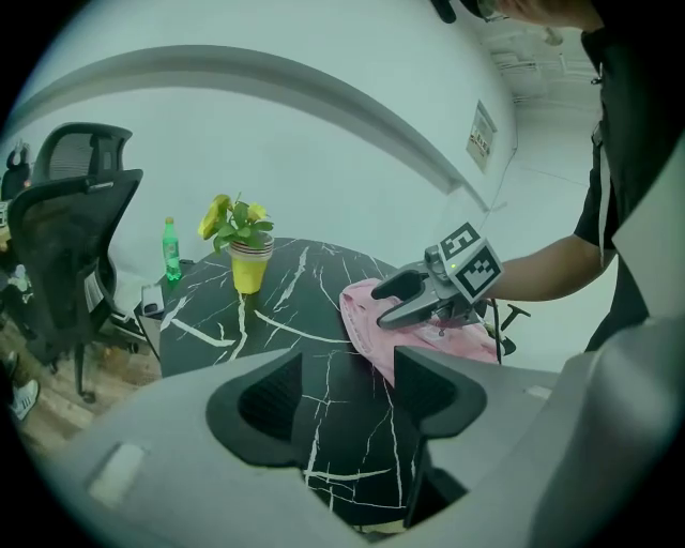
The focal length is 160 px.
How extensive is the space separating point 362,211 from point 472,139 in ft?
3.887

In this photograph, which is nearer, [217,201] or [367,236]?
[217,201]

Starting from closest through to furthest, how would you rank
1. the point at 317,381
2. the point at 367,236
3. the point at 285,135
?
the point at 317,381, the point at 285,135, the point at 367,236

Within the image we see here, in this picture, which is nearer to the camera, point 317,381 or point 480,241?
point 480,241

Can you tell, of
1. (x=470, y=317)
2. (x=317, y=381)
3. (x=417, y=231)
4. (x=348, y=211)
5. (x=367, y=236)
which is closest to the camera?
(x=317, y=381)

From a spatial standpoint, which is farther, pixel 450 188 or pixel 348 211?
pixel 450 188

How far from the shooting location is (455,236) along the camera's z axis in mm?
201

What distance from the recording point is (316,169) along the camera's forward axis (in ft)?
2.601

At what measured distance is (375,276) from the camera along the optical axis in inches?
22.32

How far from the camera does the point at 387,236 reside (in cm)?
120.0

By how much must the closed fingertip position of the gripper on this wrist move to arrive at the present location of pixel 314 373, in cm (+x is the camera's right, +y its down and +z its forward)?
(-4.8, 8.1, 7.6)

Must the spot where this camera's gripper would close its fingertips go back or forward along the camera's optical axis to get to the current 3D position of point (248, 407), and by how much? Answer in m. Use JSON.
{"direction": "back", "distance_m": 0.068}

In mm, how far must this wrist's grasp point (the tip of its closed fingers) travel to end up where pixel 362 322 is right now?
181

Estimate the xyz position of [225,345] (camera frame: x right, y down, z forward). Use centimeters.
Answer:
(-15.5, 9.9, 17.1)

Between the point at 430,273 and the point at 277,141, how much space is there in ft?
2.955

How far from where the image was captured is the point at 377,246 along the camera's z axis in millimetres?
1205

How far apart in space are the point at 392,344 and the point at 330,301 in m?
0.156

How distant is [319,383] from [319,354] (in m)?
0.044

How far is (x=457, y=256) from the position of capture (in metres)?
0.177

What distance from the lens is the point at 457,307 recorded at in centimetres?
19.9

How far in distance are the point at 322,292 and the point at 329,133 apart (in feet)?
2.829

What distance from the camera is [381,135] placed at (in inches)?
32.06

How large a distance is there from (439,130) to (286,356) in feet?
4.361

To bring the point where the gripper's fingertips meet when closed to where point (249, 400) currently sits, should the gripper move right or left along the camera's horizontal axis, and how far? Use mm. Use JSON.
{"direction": "left", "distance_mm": 42}

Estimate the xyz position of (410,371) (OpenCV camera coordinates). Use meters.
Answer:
(0.033, 0.053, 0.071)

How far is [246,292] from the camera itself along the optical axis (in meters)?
0.269

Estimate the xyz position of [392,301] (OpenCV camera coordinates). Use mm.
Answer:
(101, 68, 334)
